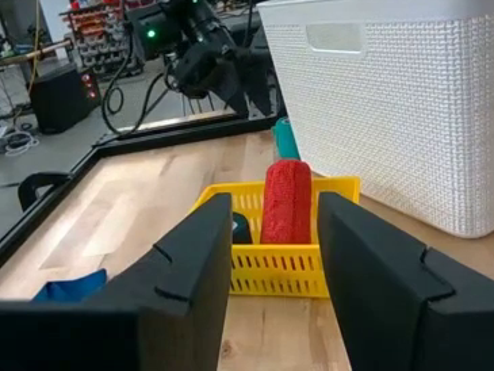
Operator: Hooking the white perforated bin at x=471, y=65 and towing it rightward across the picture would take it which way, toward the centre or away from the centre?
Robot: away from the centre
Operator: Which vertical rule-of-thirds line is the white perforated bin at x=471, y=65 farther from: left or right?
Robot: left
